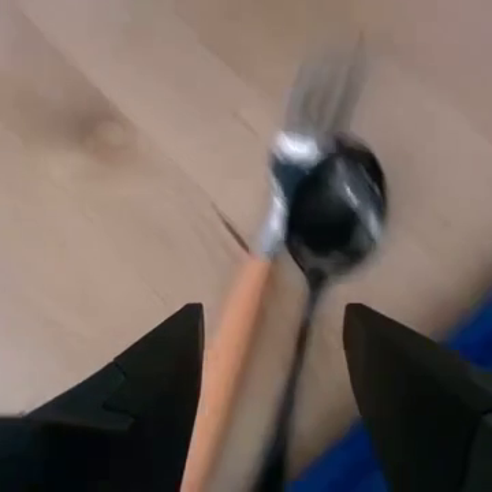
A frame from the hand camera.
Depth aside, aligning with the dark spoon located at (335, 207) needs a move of 1.1 in to the right and 0.3 in up.
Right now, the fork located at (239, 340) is 3.3 in from the gripper tips.
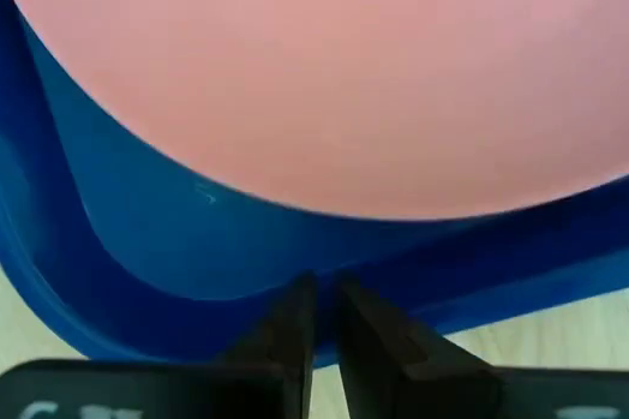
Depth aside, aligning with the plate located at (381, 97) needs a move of 0.7 in to the right and 2.0 in up.
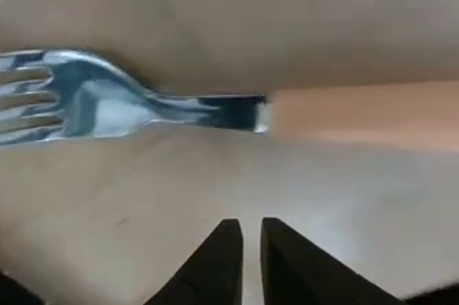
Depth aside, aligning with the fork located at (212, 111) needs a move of 0.3 in to the left and 1.1 in up.
